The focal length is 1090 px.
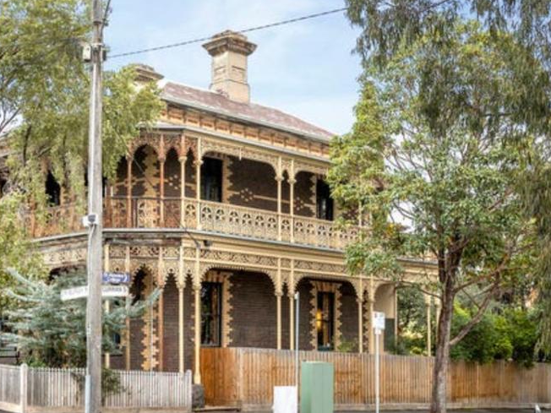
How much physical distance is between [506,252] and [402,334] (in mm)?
14066

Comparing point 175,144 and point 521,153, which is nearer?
point 521,153

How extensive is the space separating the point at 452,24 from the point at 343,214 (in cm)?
1503

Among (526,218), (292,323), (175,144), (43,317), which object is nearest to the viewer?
(526,218)

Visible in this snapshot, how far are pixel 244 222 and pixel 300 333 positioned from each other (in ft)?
19.1

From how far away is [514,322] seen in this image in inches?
1449

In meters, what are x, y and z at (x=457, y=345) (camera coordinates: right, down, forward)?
(5.68, 4.35, 34.48)

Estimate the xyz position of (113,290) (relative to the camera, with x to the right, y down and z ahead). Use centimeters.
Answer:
(-304, 157, 2048)

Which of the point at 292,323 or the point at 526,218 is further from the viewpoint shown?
the point at 292,323

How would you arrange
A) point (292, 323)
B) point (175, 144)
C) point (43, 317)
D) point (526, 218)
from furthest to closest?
point (292, 323), point (175, 144), point (43, 317), point (526, 218)

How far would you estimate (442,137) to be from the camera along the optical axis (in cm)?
2347

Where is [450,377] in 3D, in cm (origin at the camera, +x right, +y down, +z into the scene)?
(533, 519, 3364)

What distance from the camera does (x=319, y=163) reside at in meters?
33.1

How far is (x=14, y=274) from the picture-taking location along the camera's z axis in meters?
23.6

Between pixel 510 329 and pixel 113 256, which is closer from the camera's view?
pixel 113 256

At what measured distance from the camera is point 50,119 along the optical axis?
2521 centimetres

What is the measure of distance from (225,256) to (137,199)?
295 centimetres

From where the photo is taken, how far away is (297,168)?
32.5 meters

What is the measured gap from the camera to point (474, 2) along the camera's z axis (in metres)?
17.6

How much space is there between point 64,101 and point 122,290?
6.57 meters

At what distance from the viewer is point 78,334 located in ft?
76.3

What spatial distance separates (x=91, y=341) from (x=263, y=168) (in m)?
14.6

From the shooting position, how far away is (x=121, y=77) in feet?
87.3
